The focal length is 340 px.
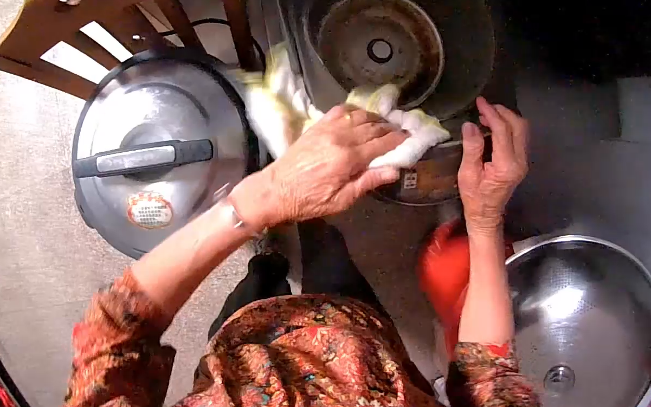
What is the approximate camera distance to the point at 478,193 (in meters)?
0.315

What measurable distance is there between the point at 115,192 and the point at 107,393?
0.392 metres

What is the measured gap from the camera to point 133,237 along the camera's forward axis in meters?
0.513

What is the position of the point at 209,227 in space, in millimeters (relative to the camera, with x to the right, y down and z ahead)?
(-102, 21, 282)

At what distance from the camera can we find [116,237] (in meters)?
0.517

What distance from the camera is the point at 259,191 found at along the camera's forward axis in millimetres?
288

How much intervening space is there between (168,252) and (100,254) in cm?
132.7

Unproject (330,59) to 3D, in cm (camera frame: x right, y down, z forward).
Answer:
(0.7, -20.4, 44.4)

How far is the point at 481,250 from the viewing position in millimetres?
341

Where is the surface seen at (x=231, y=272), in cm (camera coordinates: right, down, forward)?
(-38.0, 27.6, 130.4)

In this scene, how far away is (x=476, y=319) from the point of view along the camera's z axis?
34.8 cm

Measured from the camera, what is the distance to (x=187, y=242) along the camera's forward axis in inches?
10.92

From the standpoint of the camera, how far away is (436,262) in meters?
1.148

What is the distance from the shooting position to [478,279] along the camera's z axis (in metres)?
0.348
